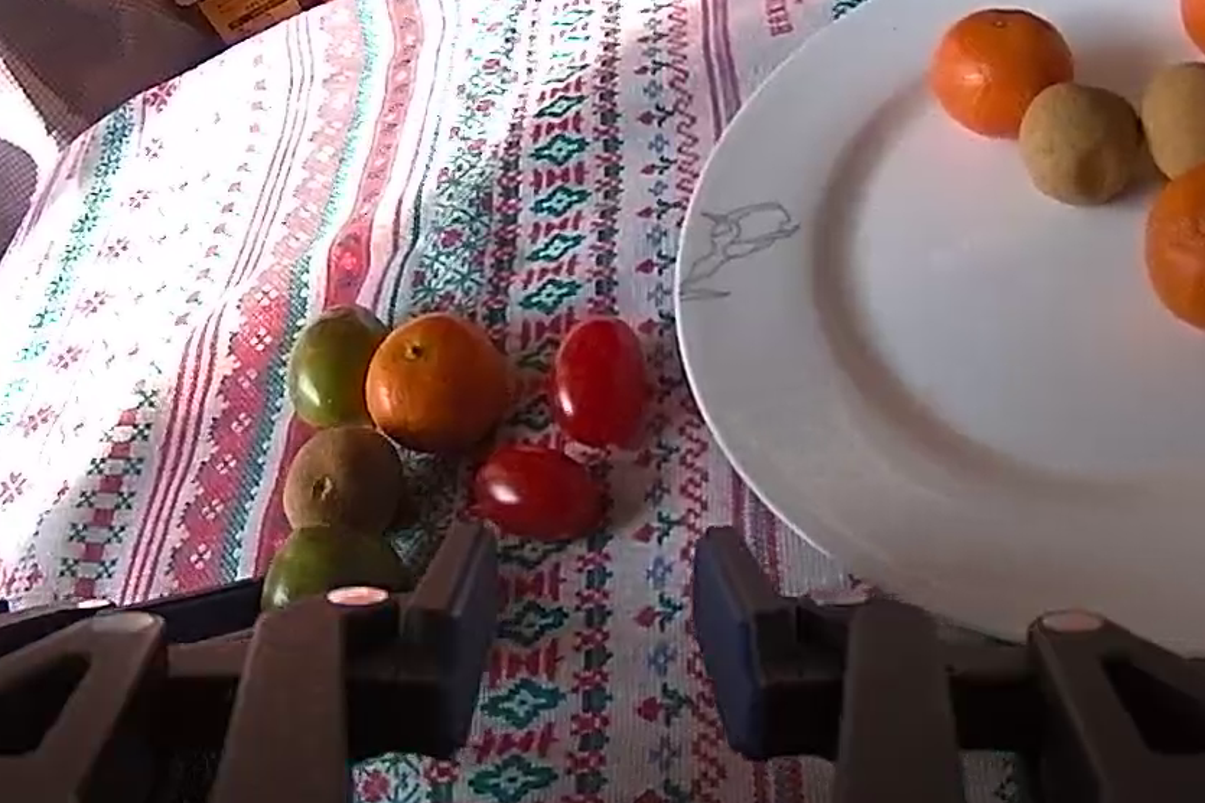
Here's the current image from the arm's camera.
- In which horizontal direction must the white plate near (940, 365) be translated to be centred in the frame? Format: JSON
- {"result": "left"}
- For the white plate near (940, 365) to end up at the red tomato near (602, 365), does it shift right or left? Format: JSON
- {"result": "left"}
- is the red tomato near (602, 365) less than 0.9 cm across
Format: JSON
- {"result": false}
